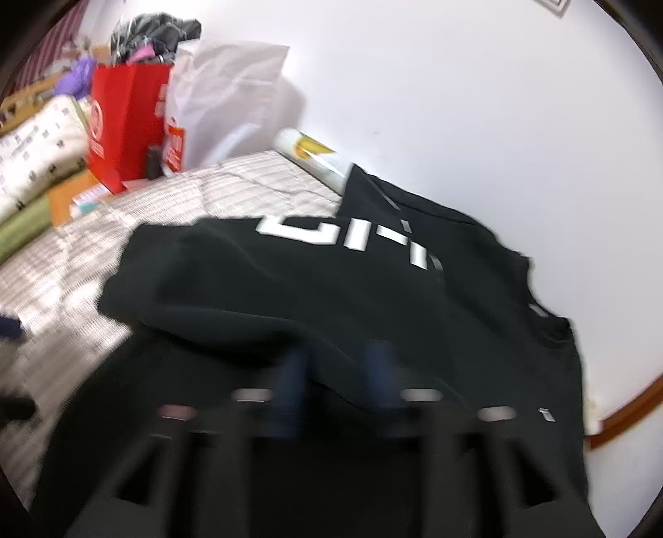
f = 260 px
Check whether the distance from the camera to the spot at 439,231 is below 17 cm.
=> no
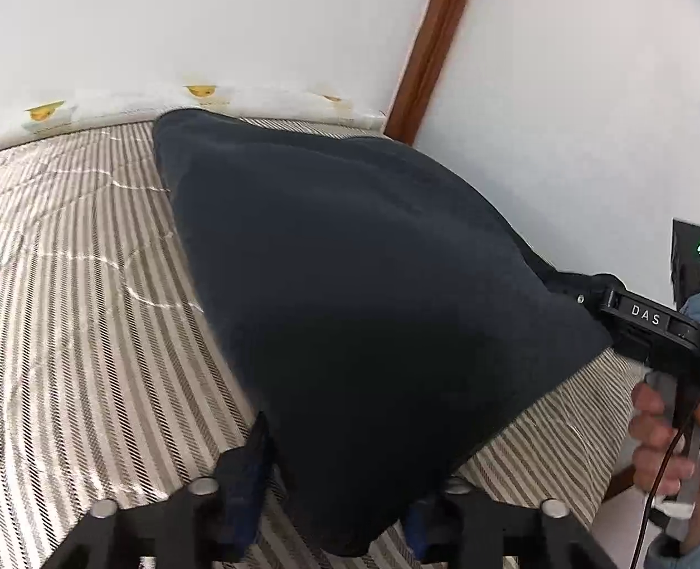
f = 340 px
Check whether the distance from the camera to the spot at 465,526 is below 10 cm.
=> yes
